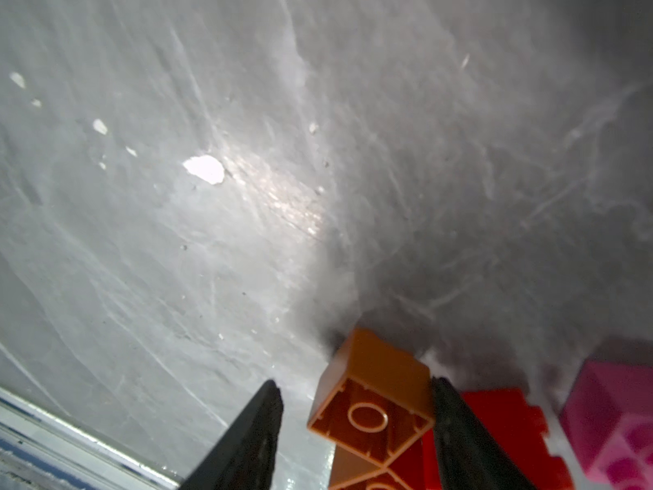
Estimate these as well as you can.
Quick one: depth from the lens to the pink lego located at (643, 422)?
The image puts the pink lego located at (643, 422) at a depth of 8.1 cm.

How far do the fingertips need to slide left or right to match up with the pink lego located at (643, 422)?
To line the gripper up with the pink lego located at (643, 422), it needs to move 8.3 cm to the right.

